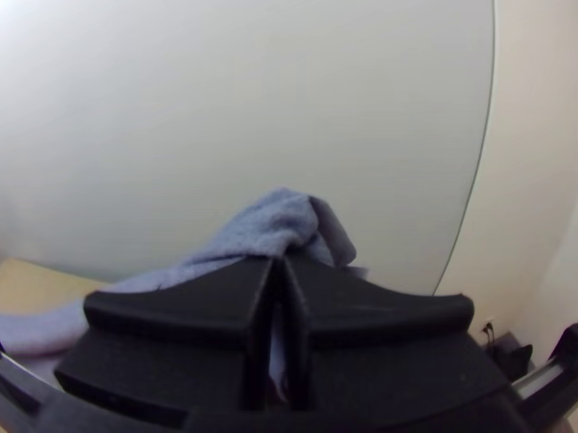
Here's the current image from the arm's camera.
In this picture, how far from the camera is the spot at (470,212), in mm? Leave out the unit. 696
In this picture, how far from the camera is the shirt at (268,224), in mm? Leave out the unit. 110
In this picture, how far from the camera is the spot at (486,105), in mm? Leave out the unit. 546
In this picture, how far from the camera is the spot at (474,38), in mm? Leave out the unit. 456
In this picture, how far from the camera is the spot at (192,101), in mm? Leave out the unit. 478
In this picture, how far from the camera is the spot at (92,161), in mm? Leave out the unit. 504
